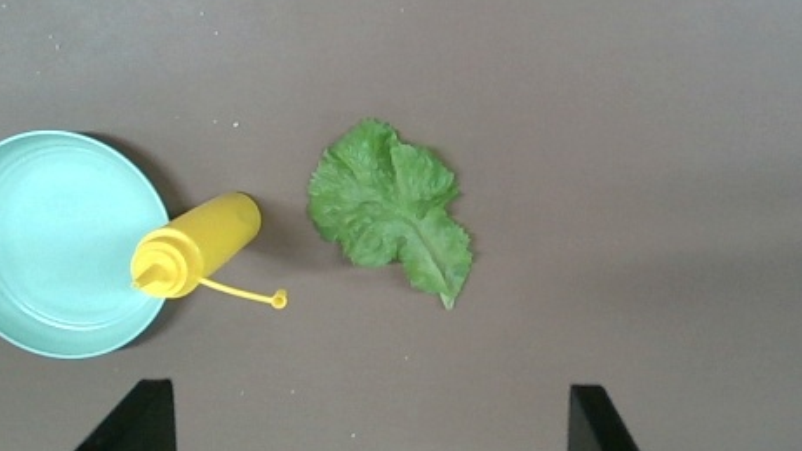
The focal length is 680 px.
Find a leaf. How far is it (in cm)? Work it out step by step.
Pixel: (380, 190)
Edges: (318, 167), (468, 242)
Size in the image = √((468 - 318)² + (242 - 167)²) = 168 px
Actual size ≈ 13.9 cm
Distance = focal length × actual size / size in the image = 680 × 13.9 / 168 = 56.3 cm
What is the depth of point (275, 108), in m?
0.563
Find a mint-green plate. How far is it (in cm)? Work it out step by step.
Pixel: (53, 211)
Edges: (50, 355), (60, 131)
Size in the image = √((60 - 50)² + (355 - 131)²) = 224 px
Actual size ≈ 19.7 cm
Distance = focal length × actual size / size in the image = 680 × 19.7 / 224 = 59.8 cm
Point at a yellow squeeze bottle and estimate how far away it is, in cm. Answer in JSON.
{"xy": [176, 260], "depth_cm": 42.7}
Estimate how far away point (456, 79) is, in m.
0.551
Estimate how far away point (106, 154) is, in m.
0.559
